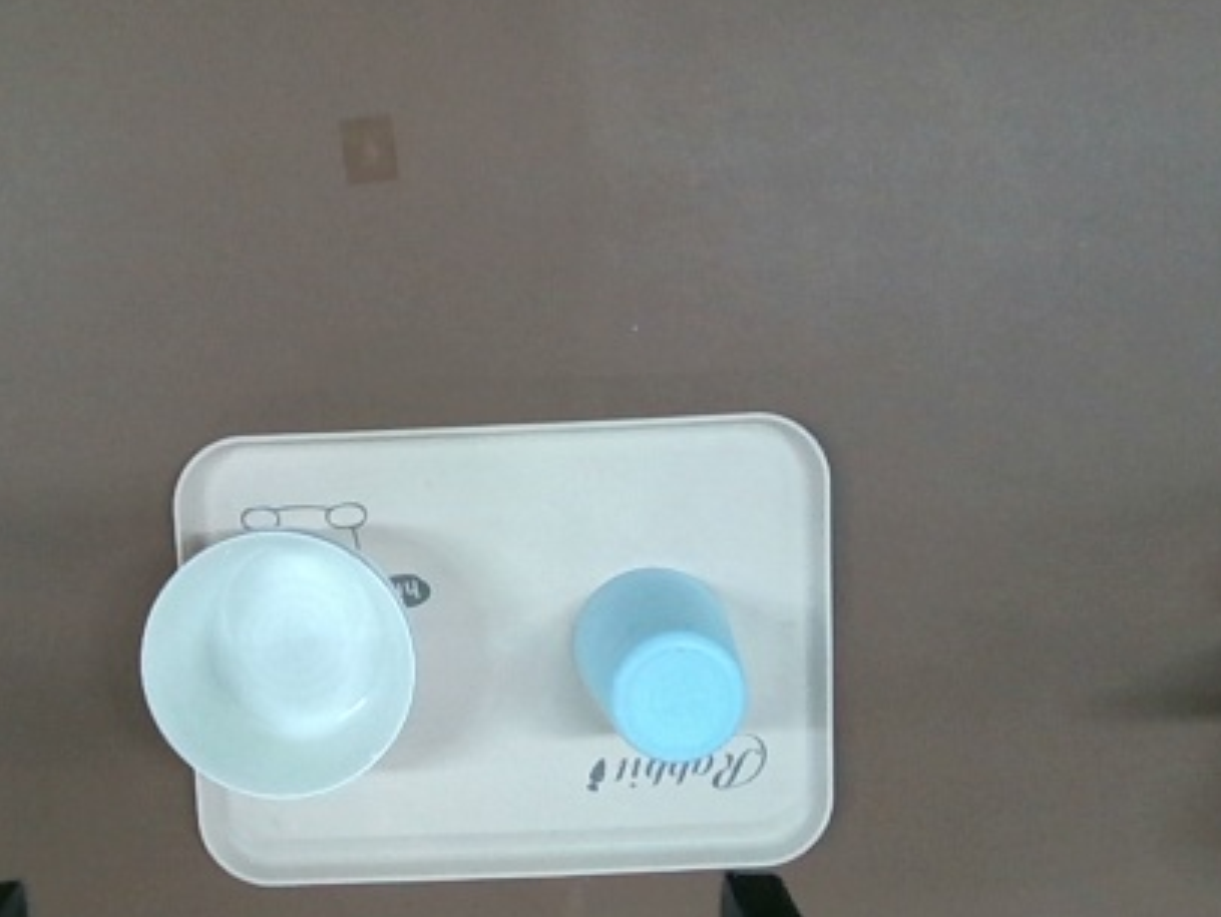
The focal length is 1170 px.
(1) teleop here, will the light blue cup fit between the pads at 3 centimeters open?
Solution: no
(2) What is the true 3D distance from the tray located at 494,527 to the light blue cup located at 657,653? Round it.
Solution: 11 centimeters
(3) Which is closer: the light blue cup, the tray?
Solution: the light blue cup
